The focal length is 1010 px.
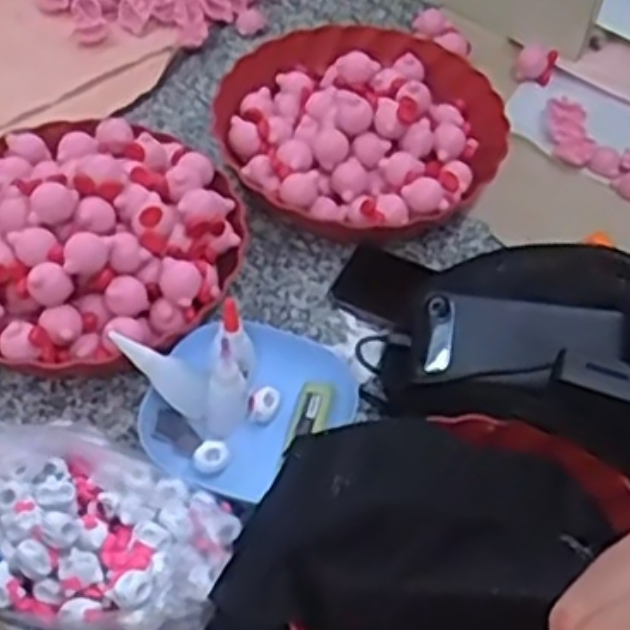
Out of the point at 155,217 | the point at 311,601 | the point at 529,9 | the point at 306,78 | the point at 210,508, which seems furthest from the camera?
the point at 529,9

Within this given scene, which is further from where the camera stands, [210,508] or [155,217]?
[155,217]

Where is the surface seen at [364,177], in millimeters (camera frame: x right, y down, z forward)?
(40, -110, 831)

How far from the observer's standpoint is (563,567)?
55.2cm

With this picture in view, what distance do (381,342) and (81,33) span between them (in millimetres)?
466

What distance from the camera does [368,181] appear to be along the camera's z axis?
2.729ft

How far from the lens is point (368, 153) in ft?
2.727

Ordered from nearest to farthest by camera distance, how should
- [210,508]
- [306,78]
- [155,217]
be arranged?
[210,508]
[155,217]
[306,78]

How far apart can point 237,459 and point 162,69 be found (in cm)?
43.2

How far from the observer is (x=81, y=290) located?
0.721 m

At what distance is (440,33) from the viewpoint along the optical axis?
3.273 ft

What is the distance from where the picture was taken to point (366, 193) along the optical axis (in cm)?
82.8

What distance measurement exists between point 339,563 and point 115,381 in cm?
25.5

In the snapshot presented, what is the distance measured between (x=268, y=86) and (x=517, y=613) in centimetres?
53.0

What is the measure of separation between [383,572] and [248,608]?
78mm

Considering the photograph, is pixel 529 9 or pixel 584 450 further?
pixel 529 9

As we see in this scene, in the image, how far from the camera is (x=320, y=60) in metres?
0.943

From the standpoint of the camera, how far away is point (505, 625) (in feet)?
1.831

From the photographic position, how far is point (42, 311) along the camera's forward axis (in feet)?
2.305

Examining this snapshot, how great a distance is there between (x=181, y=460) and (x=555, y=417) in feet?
0.834

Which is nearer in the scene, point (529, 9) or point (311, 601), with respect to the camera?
point (311, 601)

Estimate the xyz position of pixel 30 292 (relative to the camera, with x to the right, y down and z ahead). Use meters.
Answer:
(-0.196, -0.015, 0.698)

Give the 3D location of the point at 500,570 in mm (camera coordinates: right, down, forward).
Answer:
(102, 141, 550)
